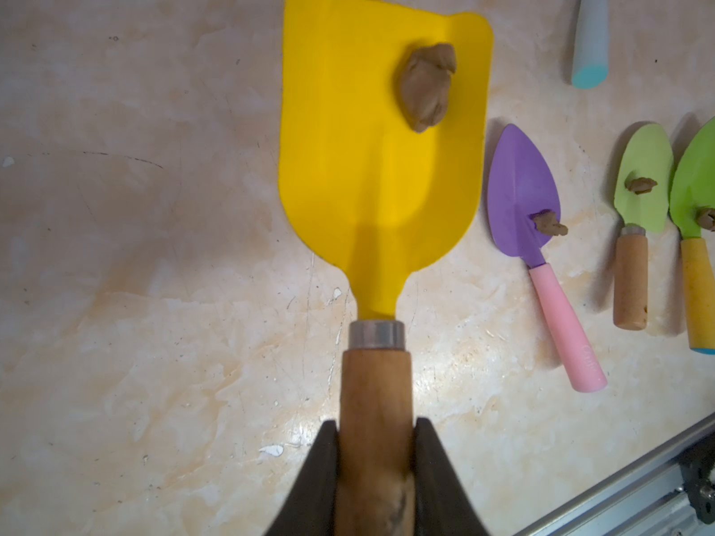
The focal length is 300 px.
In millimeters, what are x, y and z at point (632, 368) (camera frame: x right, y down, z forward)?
(272, 92, 283)

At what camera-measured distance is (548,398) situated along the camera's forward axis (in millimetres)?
269

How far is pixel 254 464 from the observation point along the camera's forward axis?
0.758 feet

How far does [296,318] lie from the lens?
0.764ft

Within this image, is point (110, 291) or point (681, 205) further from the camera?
point (681, 205)

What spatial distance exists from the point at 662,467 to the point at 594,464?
0.086 m

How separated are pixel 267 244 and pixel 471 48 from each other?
0.174m

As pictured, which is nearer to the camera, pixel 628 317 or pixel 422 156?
pixel 422 156

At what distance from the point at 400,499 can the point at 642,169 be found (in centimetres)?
35.8

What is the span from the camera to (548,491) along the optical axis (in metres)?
0.270

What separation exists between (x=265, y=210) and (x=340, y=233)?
0.463ft

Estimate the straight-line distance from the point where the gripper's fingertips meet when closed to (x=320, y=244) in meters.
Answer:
0.060

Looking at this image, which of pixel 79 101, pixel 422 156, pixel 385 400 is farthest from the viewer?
pixel 79 101

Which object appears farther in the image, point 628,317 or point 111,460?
point 628,317

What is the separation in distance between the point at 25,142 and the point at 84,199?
4.6cm

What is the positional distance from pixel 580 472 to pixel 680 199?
0.270m

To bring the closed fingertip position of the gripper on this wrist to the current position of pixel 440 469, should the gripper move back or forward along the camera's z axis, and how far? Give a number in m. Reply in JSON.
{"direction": "back", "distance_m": 0.024}

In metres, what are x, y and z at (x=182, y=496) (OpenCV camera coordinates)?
(-0.124, 0.153, 0.224)

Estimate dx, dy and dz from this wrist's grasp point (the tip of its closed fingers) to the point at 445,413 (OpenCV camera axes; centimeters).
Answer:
(7.0, 6.6, 15.8)

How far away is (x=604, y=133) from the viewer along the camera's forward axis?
0.896 feet

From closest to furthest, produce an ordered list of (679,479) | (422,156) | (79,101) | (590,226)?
(422,156)
(79,101)
(590,226)
(679,479)

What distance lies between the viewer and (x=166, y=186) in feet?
0.712

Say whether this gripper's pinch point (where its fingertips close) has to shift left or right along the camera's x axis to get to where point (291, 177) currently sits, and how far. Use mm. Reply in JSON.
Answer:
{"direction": "left", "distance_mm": 26}

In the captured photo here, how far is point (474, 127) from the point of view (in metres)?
0.101

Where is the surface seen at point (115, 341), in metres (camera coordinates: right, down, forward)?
(-0.163, 0.046, 0.215)

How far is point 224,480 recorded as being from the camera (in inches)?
8.97

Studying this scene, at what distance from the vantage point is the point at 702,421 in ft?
0.981
